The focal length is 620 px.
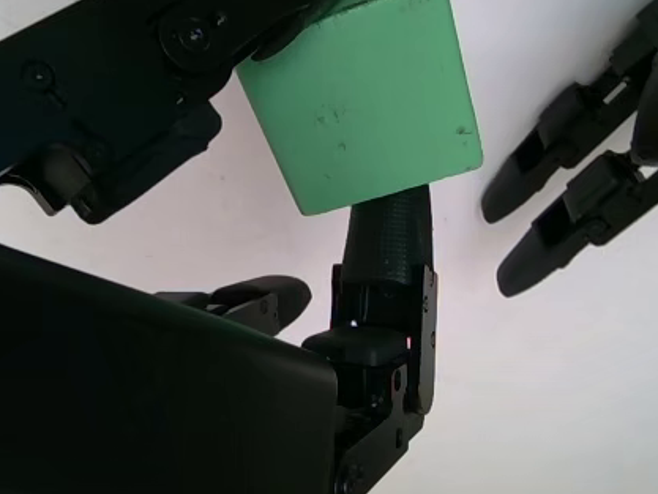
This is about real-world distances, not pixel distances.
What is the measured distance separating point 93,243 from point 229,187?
9.7 cm

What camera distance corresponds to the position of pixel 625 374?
53.4 cm

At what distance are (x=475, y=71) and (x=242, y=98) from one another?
4.77 inches

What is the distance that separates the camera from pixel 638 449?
2.056 ft

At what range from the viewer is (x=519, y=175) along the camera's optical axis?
0.32m

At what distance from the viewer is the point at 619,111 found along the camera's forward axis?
0.29 m

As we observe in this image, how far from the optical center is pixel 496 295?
448mm

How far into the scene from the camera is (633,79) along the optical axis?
0.27 m

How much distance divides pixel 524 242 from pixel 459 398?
0.26 metres

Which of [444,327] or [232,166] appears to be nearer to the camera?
[232,166]

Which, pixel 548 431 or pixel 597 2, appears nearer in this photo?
pixel 597 2

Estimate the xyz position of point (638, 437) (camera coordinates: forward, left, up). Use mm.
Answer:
(611, -288, -178)

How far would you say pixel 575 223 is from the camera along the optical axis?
0.917 feet

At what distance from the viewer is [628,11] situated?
0.30 metres

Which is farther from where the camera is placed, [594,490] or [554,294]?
[594,490]

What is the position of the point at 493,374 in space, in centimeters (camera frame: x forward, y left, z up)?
(51.9, -13.2, -10.3)

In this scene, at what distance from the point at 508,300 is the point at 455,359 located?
0.240ft
